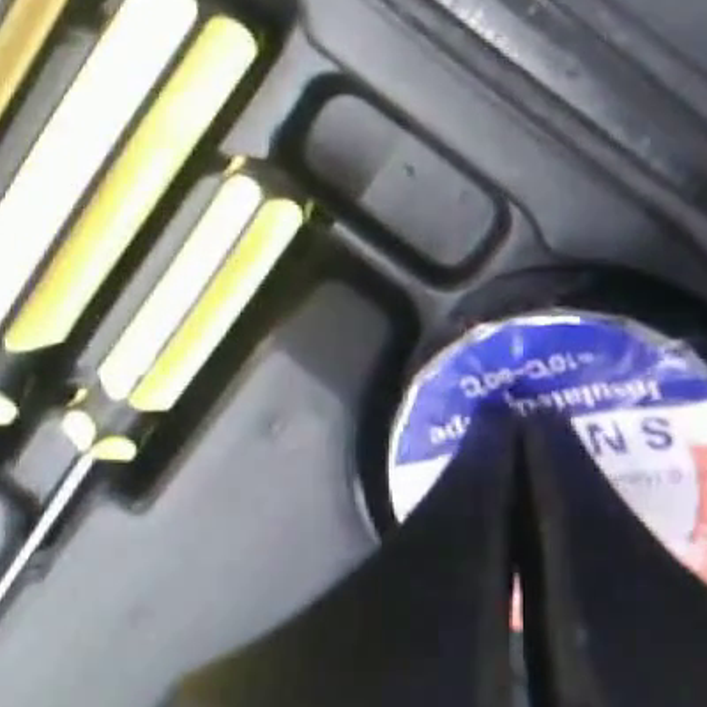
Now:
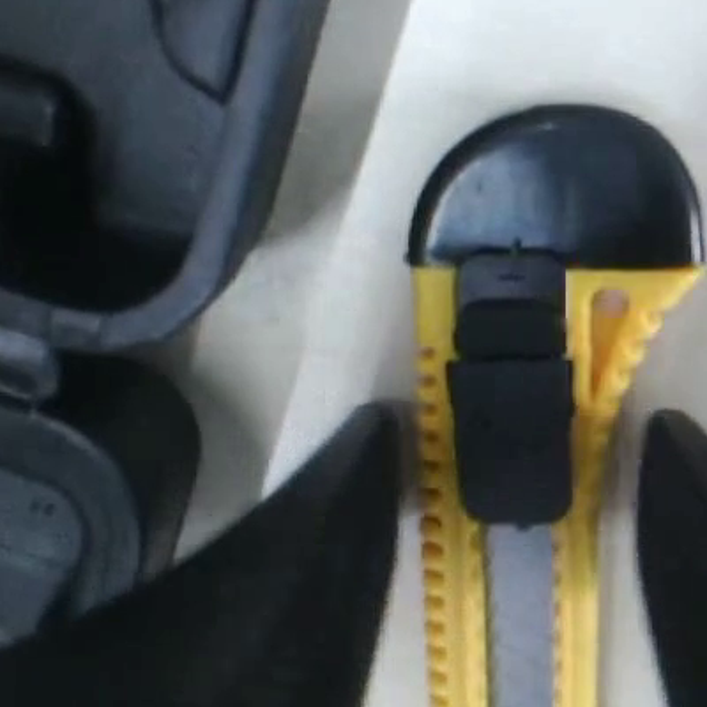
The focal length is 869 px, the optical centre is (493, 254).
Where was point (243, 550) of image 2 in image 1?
on the gripper
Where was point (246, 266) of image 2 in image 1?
out of view
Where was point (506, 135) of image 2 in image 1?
out of view
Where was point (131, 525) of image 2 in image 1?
out of view
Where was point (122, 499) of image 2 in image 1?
out of view
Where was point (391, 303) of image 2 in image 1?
out of view
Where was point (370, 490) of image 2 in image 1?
on the gripper
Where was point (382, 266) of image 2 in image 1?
out of view
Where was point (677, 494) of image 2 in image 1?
on the gripper
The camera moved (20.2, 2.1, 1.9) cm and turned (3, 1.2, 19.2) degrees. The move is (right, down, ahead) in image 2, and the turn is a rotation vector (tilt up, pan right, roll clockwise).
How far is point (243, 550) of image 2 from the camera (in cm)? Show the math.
Same point in image 1: it moves with the camera, so can't triangulate
Estimated depth ≈ 7.8 cm
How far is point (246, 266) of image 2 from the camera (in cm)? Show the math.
Same point in image 1: out of view, so can't triangulate
Estimated depth ≈ 11.9 cm
